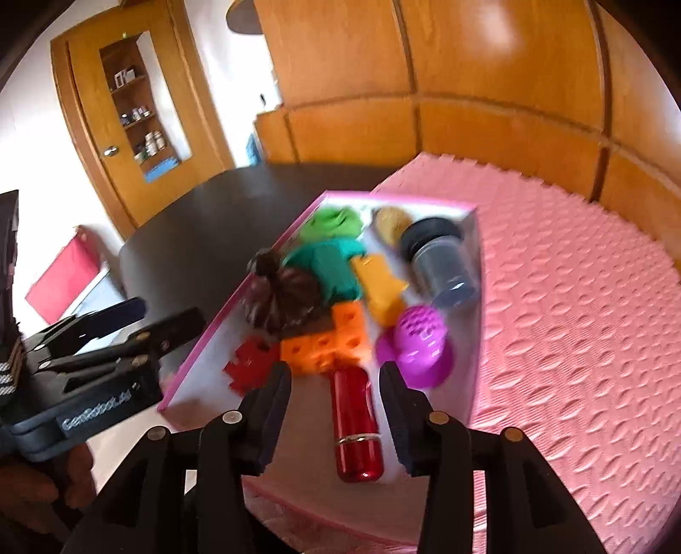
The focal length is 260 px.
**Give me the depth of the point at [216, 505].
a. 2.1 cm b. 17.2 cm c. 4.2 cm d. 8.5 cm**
c

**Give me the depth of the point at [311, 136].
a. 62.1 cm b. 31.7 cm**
a

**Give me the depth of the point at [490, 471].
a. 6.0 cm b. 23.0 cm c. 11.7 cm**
a

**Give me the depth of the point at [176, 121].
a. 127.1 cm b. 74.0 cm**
a

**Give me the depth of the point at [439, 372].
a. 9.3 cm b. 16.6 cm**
b

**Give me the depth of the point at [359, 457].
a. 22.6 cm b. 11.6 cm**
b

